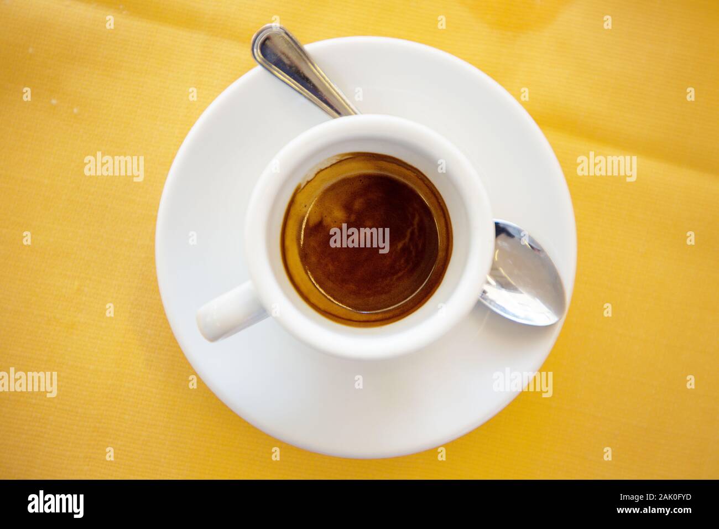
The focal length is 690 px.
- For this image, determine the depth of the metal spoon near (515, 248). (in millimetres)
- 198mm
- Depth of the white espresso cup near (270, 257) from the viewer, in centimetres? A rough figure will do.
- 18cm
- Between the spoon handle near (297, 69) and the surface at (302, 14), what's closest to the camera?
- the spoon handle near (297, 69)
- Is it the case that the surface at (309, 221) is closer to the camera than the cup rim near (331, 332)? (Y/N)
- N
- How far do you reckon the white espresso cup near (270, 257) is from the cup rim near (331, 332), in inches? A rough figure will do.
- 1in
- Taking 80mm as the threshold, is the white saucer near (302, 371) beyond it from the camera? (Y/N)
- Y
